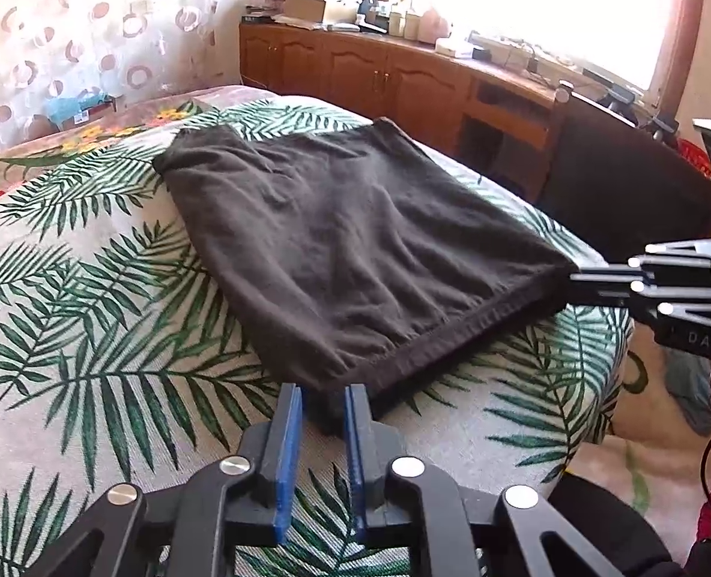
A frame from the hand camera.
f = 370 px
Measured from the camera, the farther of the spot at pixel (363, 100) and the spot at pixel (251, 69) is the spot at pixel (251, 69).
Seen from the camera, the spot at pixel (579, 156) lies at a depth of 64.2 cm.
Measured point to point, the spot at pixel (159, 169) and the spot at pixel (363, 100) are 137.3 cm apart.
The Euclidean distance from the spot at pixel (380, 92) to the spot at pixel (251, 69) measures 92.0 cm.
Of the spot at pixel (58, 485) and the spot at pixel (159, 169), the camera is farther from the spot at pixel (159, 169).
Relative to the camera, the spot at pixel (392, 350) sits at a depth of 15.2 cm.
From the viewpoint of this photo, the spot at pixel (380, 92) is 136.9 cm away.
